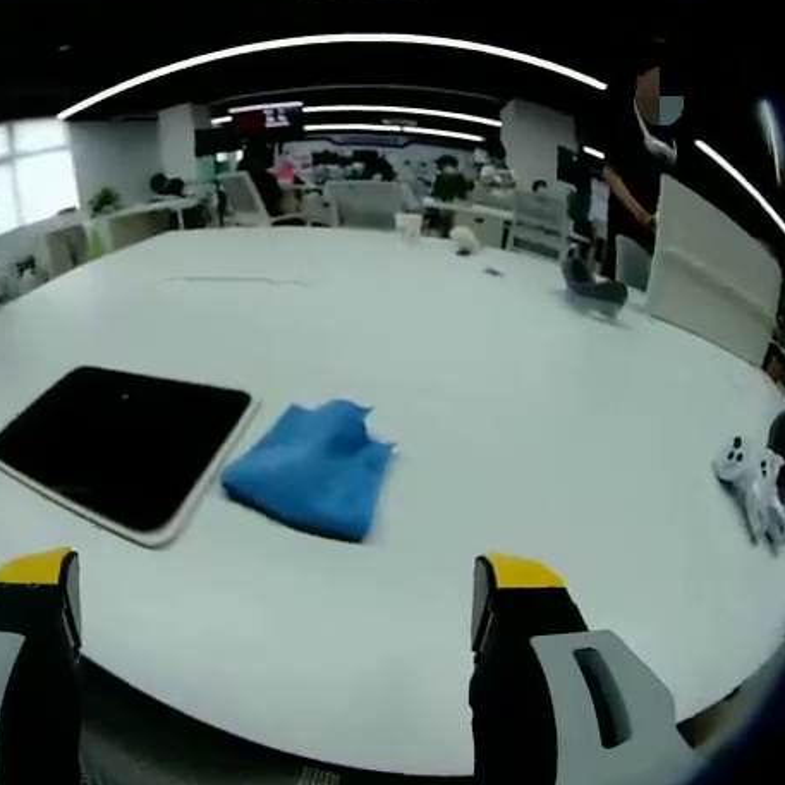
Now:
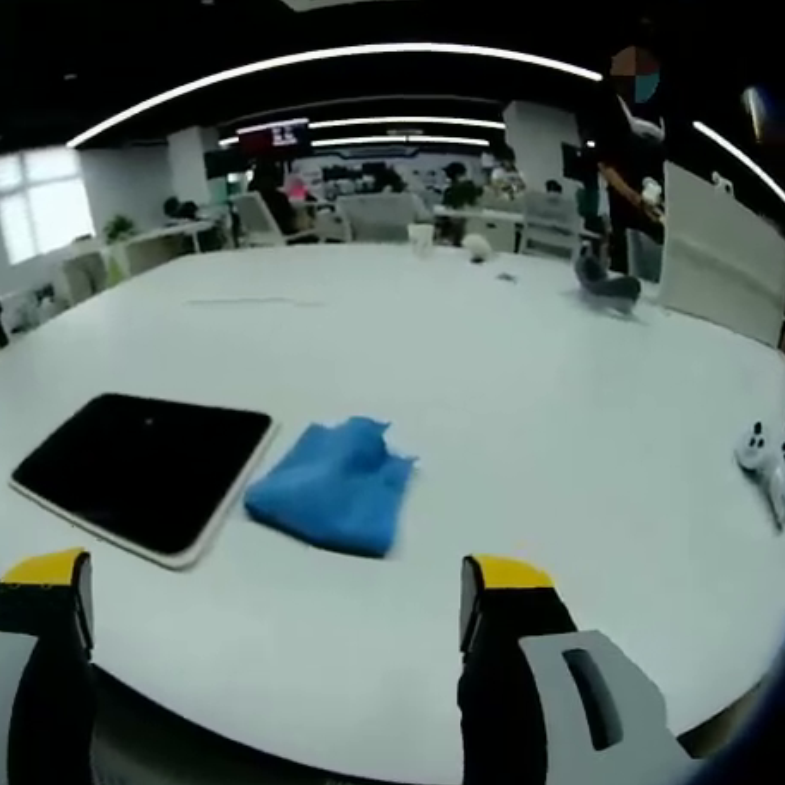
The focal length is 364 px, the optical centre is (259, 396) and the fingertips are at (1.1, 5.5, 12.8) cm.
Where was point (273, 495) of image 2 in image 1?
[252, 475]
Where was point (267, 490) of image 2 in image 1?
[245, 470]
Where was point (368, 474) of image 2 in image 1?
[348, 457]
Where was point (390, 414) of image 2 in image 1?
[373, 398]
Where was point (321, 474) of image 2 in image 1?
[301, 456]
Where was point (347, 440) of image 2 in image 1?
[328, 422]
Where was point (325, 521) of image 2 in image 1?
[304, 502]
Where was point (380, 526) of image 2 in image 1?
[359, 509]
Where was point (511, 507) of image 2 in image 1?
[493, 497]
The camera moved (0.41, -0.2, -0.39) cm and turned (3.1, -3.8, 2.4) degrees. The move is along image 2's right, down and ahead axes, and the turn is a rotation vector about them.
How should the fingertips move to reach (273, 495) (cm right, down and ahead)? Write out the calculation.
Same point in image 1: (252, 475)
Lens distortion: small
With the camera's turn undone = (252, 475) rotated by (-3.1, 3.8, -2.4) degrees = (280, 496)
Disparity in x = 280 - 273 = 7 px, too small to triangulate
Estimated depth ≈ 22.4 cm
Right of the camera ≈ 0.9 cm
Down from the camera ≈ 6.3 cm
From the fingertips = (right, down, depth) - fingertips = (0.9, 6.3, 22.4) - (1.1, 5.5, 12.8) = (-0.2, 0.8, 9.6) cm
Would closing now pinch that exact spot? no
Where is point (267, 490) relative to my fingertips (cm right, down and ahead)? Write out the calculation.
Same point in image 1: (245, 470)
Lens distortion: small
With the camera's turn undone = (245, 470) rotated by (-3.1, 3.8, -2.4) degrees = (273, 491)
Disparity in x = 273 - 267 = 6 px, too small to triangulate
Estimated depth ≈ 22.9 cm
Right of the camera ≈ 0.5 cm
Down from the camera ≈ 6.1 cm
From the fingertips = (right, down, depth) - fingertips = (0.5, 6.1, 22.9) - (1.1, 5.5, 12.8) = (-0.6, 0.6, 10.1) cm
Would closing now pinch that exact spot? no
